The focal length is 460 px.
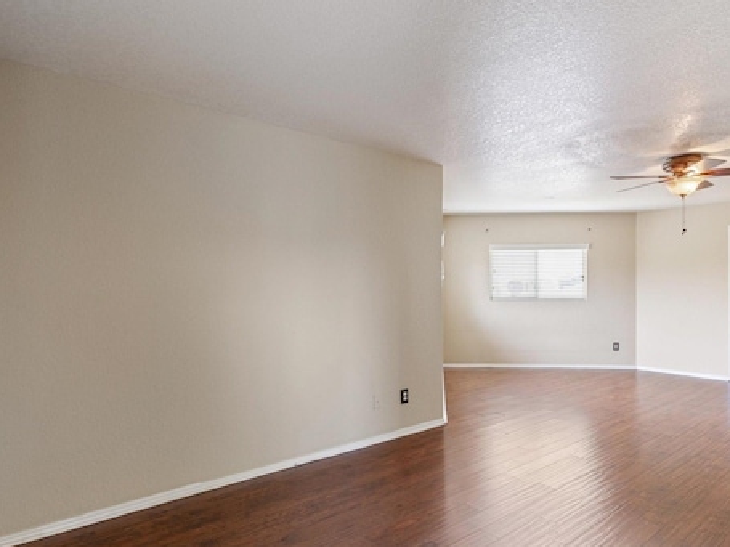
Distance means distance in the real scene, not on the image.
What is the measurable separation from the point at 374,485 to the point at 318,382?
845 mm

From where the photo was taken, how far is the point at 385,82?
2515 mm

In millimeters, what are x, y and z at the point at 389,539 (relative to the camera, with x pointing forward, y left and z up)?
(2367, -133, -1385)

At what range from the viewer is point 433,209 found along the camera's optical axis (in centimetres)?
423

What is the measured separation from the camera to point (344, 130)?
3362 millimetres

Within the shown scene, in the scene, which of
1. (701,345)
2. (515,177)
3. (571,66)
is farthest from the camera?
(701,345)

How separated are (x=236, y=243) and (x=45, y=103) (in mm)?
1214

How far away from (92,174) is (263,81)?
3.53 ft

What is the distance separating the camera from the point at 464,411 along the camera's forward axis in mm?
4679

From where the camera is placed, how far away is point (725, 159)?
364 centimetres

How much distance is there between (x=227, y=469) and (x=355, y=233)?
6.26ft

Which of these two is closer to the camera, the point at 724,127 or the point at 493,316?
the point at 724,127

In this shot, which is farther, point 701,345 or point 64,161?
point 701,345

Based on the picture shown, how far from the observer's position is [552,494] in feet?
9.00

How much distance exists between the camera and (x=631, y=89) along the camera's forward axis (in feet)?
7.99

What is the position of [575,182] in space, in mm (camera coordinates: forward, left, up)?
(4751, -2276, 986)

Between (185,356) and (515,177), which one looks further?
(515,177)

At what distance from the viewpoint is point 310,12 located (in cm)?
188

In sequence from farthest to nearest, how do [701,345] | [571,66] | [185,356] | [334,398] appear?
[701,345] → [334,398] → [185,356] → [571,66]

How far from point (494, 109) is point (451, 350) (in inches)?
196

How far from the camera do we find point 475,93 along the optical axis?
8.47 ft

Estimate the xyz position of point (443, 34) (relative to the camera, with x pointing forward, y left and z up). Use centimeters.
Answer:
(198, -35, 104)

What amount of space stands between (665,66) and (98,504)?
3766 millimetres
